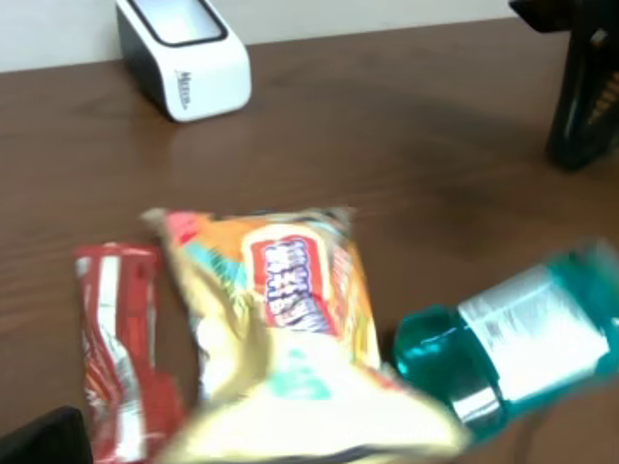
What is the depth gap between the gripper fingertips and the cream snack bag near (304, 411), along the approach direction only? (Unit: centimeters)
11.1 cm in the pointing direction.

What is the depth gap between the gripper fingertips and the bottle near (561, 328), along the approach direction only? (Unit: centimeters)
16.3 cm in the pointing direction.

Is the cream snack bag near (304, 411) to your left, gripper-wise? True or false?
True

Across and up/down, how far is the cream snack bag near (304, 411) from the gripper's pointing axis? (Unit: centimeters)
Go 2.0 cm left and 9.7 cm down.

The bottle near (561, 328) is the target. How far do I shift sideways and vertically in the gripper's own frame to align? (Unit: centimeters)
Go 10.6 cm right and 9.0 cm down.

